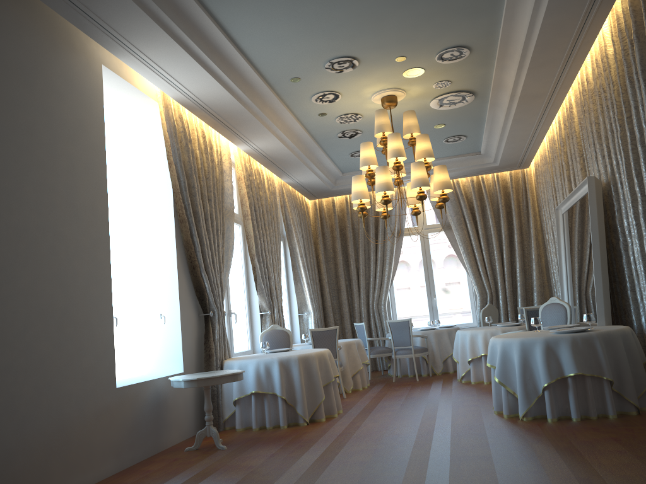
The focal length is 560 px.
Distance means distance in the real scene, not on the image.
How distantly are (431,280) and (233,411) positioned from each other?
701 cm

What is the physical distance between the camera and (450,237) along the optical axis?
12524 mm

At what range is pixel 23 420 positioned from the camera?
13.7 feet

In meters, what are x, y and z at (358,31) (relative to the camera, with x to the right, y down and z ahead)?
(0.39, -2.32, 6.16)

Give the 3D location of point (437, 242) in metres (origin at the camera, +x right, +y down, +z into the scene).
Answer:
(3.93, 0.03, 19.23)

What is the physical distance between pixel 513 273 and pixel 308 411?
7.03m

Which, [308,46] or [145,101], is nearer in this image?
[308,46]

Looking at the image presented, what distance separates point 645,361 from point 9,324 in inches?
238

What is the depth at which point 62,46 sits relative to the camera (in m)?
5.21

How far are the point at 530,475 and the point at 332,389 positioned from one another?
3.49 meters

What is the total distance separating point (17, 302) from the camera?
14.0 ft

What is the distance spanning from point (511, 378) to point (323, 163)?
243 inches

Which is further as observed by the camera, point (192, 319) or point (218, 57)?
point (192, 319)

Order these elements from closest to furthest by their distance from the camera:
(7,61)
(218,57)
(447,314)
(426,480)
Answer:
(426,480), (7,61), (218,57), (447,314)

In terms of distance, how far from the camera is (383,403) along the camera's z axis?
779cm

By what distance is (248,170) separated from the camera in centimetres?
953

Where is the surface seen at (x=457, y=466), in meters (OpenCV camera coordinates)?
(1.03, 1.73, 4.30)

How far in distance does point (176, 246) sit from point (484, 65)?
15.2ft

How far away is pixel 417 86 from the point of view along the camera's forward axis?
782cm

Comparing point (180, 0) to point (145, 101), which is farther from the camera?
point (145, 101)

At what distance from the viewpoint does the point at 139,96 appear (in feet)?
21.9

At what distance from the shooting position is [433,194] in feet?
26.1

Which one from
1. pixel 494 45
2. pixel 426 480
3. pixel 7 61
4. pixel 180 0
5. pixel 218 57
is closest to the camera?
pixel 426 480
